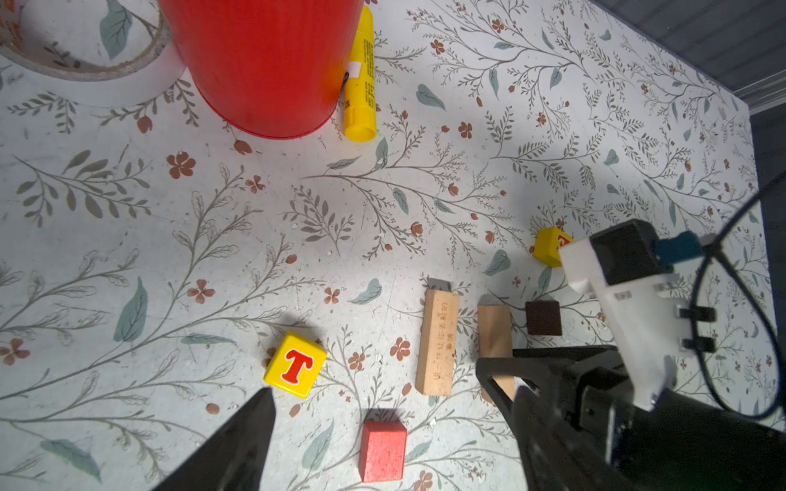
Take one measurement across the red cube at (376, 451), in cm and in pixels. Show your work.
Actual size ≈ 3.3 cm
Endpoints: (360, 450), (405, 454)
Size in pixels = √((405 − 360)² + (454 − 450)²) = 45 px
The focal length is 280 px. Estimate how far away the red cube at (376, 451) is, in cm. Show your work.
Distance from the camera = focal length × actual size / size in pixels = 280 × 3.3 / 45 = 20.5 cm
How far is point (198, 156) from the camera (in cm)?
18.8
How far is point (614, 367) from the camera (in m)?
0.170
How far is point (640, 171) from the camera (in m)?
0.367
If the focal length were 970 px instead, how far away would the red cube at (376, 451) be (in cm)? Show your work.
Distance from the camera = focal length × actual size / size in pixels = 970 × 3.3 / 45 = 71.1 cm
